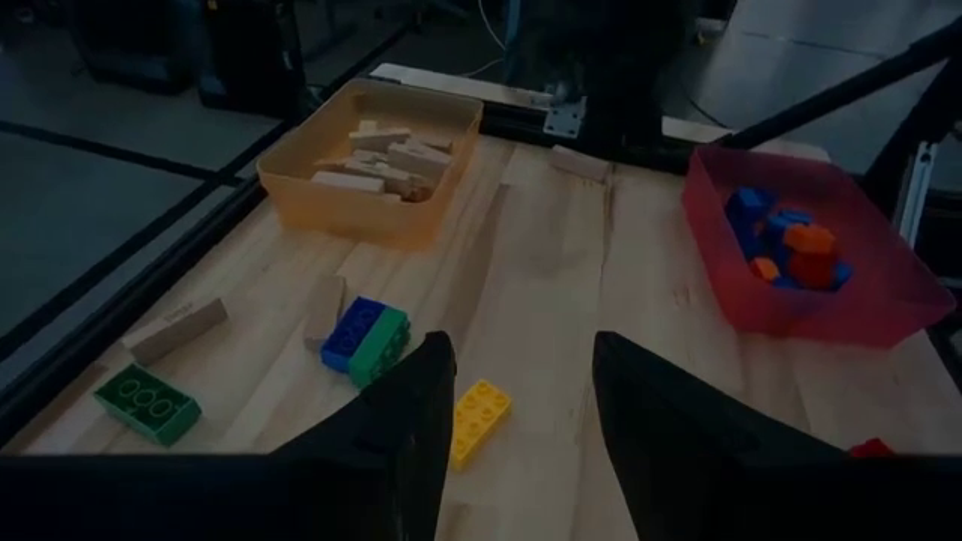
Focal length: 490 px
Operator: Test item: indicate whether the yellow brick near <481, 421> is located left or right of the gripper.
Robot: Confirmed: left.
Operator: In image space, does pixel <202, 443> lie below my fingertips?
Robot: Yes.
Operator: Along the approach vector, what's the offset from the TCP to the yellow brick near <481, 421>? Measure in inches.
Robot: I'd say 7.9 inches.
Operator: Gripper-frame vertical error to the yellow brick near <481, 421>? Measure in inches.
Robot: Shift 6.6 inches down.
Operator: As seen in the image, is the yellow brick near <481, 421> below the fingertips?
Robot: Yes.
